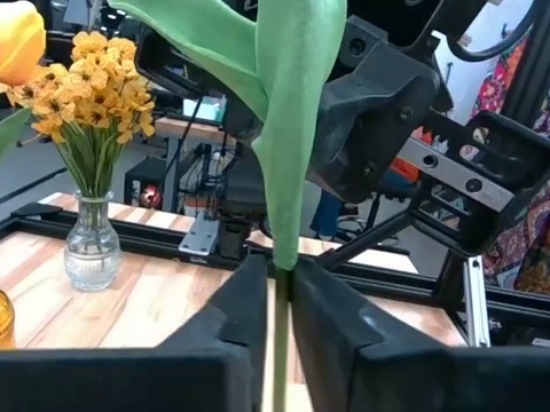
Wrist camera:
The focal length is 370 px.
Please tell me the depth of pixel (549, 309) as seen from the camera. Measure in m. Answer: 0.664m.
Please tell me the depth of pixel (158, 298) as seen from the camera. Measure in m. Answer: 0.502m.
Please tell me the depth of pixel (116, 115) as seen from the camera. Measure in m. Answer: 0.379m.
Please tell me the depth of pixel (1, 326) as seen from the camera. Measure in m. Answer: 0.288m.
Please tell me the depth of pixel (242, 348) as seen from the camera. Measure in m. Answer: 0.057m.
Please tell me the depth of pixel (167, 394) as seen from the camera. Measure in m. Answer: 0.035m.
